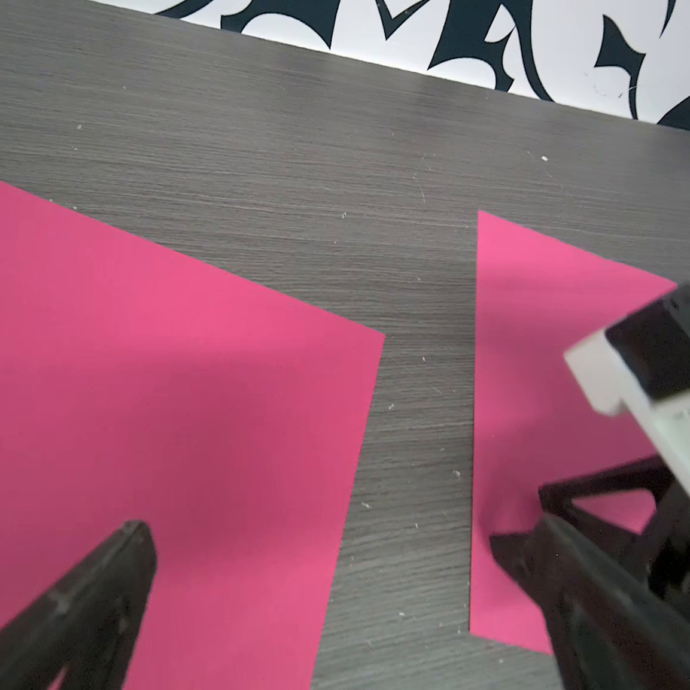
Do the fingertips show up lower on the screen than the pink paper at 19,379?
Yes.
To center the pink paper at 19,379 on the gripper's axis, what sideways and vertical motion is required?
Left: 6.3 in, then down: 1.2 in.
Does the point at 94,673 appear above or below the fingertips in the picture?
Below.
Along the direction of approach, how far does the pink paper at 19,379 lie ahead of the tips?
Roughly 4.2 in.
